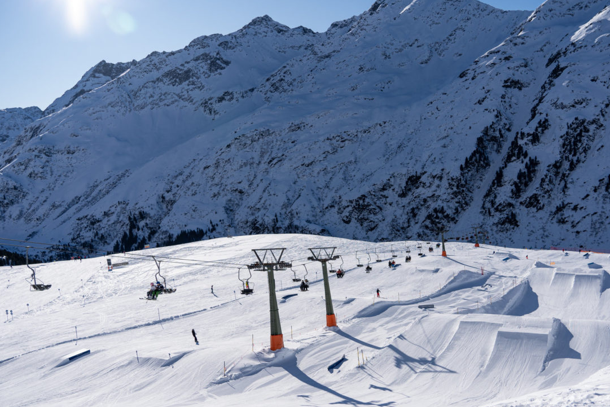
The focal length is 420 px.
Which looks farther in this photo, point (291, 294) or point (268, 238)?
point (268, 238)

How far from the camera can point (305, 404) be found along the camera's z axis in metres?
24.7

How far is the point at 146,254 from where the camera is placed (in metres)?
78.7

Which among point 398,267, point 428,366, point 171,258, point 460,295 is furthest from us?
point 171,258

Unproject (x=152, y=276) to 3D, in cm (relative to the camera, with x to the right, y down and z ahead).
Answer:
(-2227, 1096, 6322)

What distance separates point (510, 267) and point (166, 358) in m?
40.5

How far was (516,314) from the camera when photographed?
134 ft

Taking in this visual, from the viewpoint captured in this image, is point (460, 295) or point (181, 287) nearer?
point (460, 295)

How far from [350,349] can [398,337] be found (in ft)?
12.5

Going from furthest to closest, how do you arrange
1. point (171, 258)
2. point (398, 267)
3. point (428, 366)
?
point (171, 258) > point (398, 267) > point (428, 366)

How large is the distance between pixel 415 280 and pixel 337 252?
21.2m

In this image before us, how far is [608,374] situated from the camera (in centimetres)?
1924

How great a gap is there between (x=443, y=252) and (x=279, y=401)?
3806 centimetres

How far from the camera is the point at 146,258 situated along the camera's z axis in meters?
72.2

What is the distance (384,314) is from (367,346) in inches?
256

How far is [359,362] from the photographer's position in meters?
30.1

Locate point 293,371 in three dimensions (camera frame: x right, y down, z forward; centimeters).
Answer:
(-85, 1228, 3026)

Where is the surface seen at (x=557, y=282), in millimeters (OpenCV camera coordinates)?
(27591, 8706, 44448)

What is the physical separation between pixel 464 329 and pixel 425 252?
120 feet

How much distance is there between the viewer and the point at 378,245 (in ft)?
234

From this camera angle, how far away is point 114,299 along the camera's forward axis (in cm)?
5735

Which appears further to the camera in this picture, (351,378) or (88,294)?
(88,294)

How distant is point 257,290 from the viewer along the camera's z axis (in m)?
52.9
